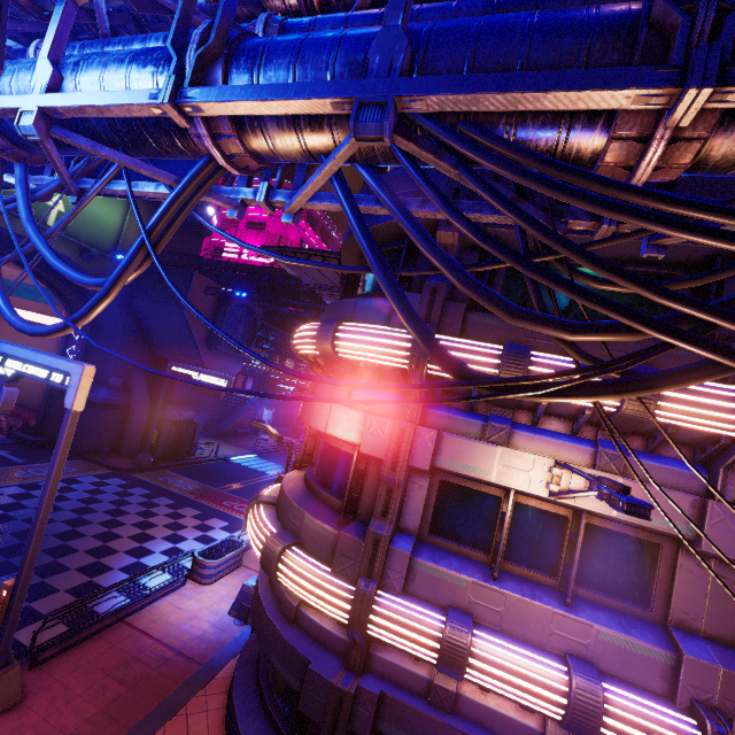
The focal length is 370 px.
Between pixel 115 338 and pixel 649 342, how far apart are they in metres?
29.3

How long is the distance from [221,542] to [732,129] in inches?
697

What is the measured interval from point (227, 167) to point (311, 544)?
22.2 ft

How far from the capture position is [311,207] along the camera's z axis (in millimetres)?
5887

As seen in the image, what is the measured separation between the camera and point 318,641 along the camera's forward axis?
24.1 feet

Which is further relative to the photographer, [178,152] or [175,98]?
[178,152]

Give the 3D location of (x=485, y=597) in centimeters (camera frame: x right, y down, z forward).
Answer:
(202, 394, 629)

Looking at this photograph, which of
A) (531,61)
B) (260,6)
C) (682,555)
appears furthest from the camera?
(260,6)

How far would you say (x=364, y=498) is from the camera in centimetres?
735

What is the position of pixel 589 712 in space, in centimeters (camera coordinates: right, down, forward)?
(311, 483, 515)

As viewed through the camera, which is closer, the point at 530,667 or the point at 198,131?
the point at 198,131

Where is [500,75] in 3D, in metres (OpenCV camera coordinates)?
(1.12, -2.47, 3.11)

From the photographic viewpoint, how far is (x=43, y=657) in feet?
29.4

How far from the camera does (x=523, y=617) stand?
20.0 feet

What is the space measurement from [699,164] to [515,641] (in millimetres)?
6901

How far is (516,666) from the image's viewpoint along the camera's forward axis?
18.2 feet

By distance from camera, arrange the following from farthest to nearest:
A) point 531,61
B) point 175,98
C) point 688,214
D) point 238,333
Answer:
point 238,333 → point 175,98 → point 531,61 → point 688,214

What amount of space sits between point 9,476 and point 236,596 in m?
15.0

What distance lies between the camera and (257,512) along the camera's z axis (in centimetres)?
887

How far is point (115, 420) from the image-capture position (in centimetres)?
2567

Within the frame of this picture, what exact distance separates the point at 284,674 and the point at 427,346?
7.27 metres

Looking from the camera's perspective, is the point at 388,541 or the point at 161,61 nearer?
the point at 161,61

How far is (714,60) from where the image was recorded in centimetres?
258
